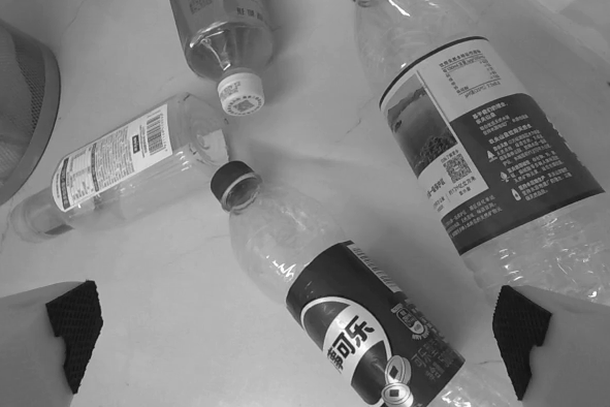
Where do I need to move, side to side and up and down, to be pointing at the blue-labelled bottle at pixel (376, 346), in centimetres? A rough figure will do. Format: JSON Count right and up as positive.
{"right_cm": 3, "up_cm": -8}
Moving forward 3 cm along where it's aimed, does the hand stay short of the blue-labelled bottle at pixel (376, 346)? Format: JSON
{"answer": true}
